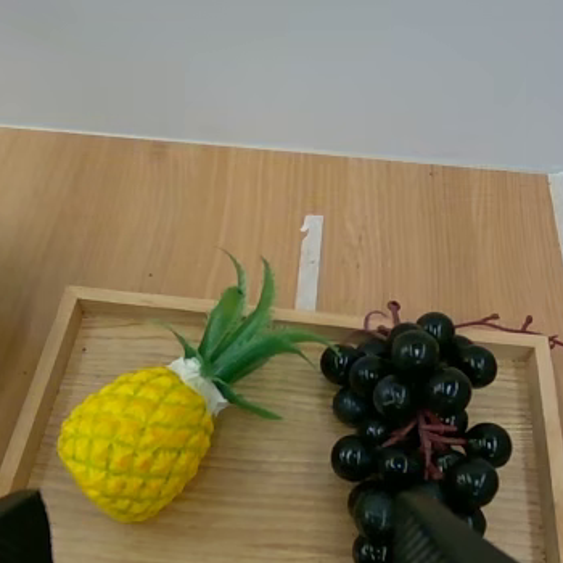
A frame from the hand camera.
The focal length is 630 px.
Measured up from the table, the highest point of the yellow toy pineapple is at 2.7 in.
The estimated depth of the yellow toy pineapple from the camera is 9.8 in.
